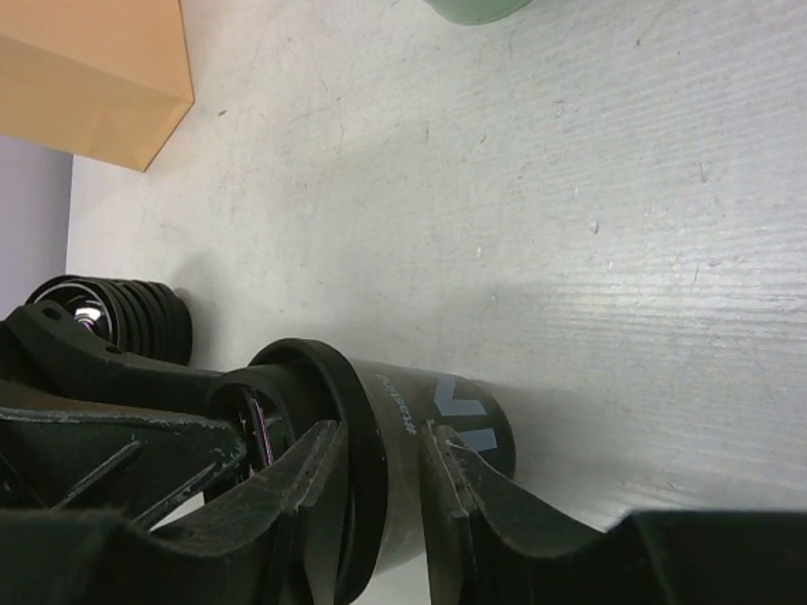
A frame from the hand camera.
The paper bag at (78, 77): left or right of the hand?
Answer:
For the paper bag at (78, 77), it's left.
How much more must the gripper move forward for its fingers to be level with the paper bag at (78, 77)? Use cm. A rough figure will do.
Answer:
Around 34 centimetres to go.
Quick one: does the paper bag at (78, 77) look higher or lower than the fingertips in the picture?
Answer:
In the picture, the paper bag at (78, 77) appears higher than the fingertips.
